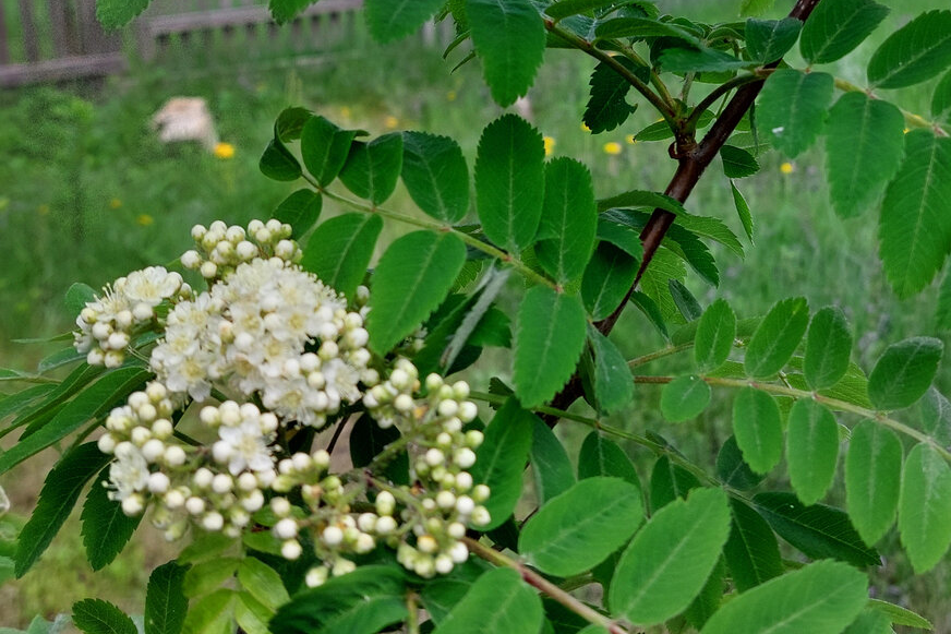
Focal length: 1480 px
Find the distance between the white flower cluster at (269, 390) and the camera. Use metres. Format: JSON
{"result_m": 0.313}
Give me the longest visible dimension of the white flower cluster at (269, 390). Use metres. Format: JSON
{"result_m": 0.094}
